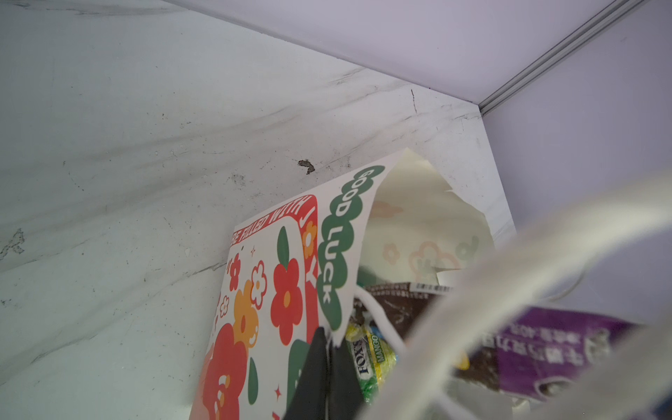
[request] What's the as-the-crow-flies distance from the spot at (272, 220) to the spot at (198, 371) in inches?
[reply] 9.0
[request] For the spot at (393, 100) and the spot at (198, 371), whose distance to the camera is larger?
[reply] spot at (393, 100)
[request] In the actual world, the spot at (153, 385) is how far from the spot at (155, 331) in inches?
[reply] 2.1
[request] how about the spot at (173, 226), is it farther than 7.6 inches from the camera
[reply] yes
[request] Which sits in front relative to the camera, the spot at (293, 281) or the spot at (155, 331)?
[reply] spot at (293, 281)
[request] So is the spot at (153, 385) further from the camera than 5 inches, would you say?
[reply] yes
